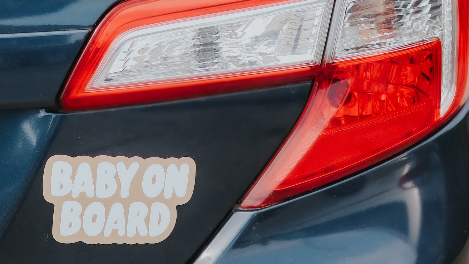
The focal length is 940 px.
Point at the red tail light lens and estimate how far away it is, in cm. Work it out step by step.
Pixel: (207, 40)
Edge pixels: (67, 83), (331, 7)
Size in pixels = √((331 - 67)² + (83 - 7)²) = 275 px
Actual size ≈ 29.1 cm
Distance from the camera = focal length × actual size / size in pixels = 940 × 29.1 / 275 = 99.5 cm
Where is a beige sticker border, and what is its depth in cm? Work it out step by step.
Pixel: (117, 196)
Edge pixels: (47, 201), (192, 190)
Size in pixels = √((192 - 47)² + (201 - 190)²) = 145 px
Actual size ≈ 15.9 cm
Distance from the camera = focal length × actual size / size in pixels = 940 × 15.9 / 145 = 103.1 cm
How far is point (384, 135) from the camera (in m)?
1.05
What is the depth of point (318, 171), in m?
1.05
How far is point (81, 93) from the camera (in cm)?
99.9
